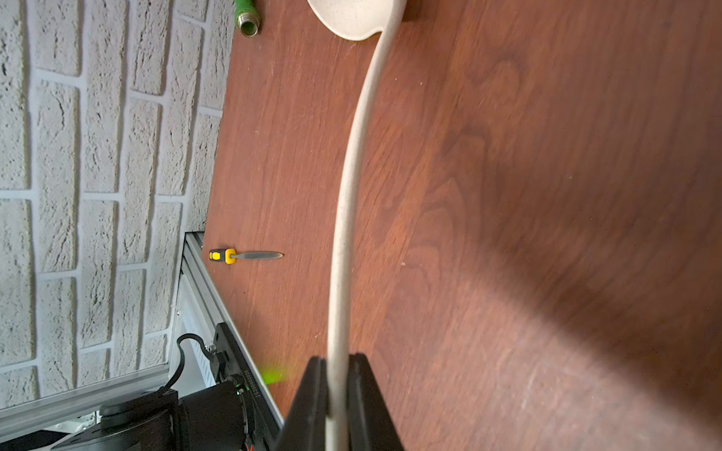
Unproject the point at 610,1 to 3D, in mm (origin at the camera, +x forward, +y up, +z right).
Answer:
(106, 76, 90)

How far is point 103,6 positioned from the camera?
330mm

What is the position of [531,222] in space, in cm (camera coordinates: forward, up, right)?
(12.5, 0.1, 7.0)

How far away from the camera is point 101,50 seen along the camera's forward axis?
1.131 feet

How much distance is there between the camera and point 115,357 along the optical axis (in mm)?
525

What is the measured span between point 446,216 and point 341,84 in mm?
125

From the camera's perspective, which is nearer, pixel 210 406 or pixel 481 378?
pixel 481 378

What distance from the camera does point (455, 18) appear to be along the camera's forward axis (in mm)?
147

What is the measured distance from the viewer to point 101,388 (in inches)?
20.58

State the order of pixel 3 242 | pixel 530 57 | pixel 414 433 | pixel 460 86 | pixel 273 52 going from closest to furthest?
pixel 530 57
pixel 460 86
pixel 414 433
pixel 273 52
pixel 3 242

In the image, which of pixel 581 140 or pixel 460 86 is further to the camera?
pixel 460 86

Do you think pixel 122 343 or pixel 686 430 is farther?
pixel 122 343

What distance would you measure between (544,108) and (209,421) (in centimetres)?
35.2

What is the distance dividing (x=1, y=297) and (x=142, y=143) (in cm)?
27.8

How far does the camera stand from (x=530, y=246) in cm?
12.5

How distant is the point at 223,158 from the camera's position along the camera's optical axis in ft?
1.264

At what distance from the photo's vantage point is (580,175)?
0.373 ft

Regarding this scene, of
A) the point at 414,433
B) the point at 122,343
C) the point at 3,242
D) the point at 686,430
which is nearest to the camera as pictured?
the point at 686,430

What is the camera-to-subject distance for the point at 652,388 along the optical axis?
10.3cm

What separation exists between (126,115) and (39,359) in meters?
0.398

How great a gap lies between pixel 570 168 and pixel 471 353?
0.289ft

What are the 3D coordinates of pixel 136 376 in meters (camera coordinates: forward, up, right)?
(0.563, -0.280, -0.450)

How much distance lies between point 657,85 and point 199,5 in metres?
0.511
